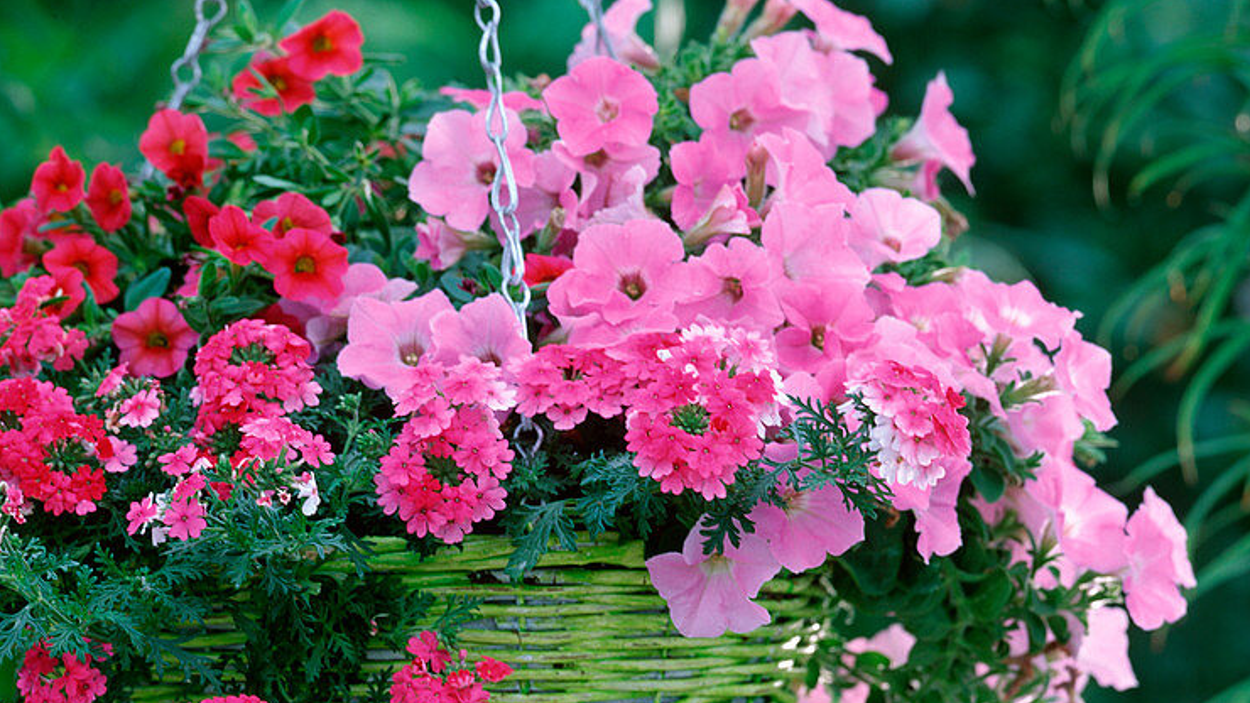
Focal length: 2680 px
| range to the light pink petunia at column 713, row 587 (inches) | 42.0 |
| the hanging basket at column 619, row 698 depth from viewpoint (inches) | 43.7 |
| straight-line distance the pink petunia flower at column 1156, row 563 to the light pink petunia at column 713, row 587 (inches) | 8.8 |
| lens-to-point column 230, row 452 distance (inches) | 42.0 |
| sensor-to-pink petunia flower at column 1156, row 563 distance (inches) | 45.9 |
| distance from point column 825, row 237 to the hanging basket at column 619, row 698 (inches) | 8.3 |
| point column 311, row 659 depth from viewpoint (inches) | 42.0 |
